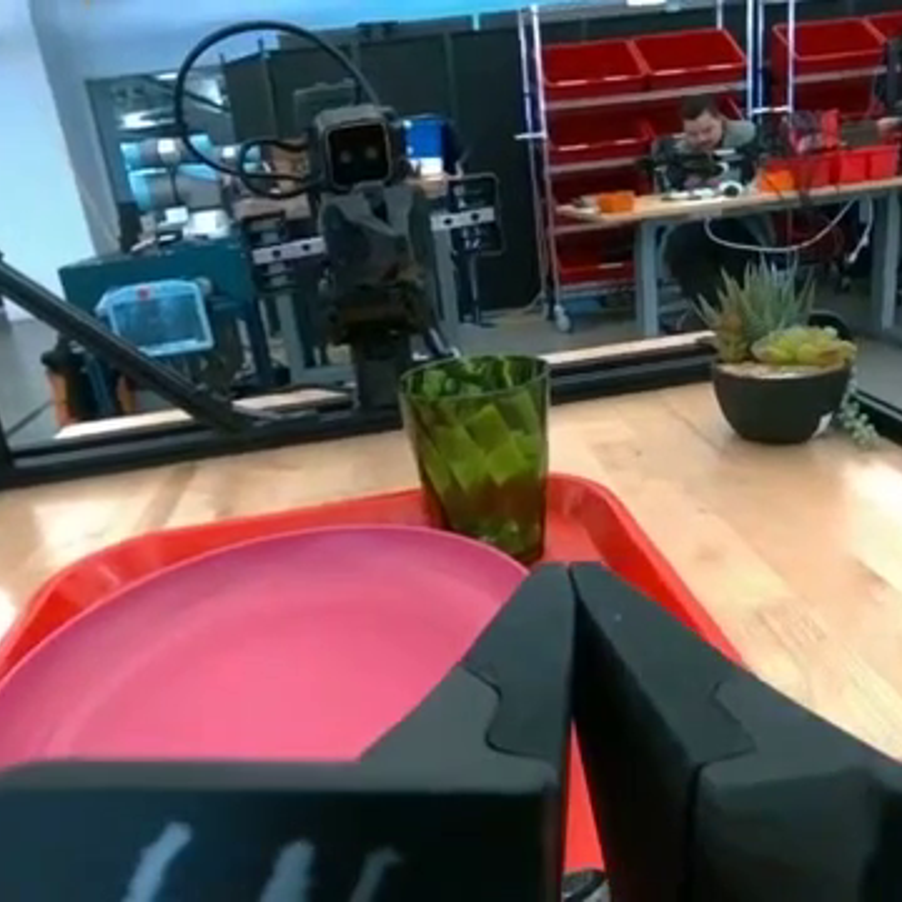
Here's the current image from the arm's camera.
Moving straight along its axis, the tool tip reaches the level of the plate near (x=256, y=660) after 245 mm.
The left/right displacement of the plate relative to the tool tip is 124 mm to the left.
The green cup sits 326 mm from the gripper's fingertips.
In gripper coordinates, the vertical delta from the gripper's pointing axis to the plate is 181 mm down.
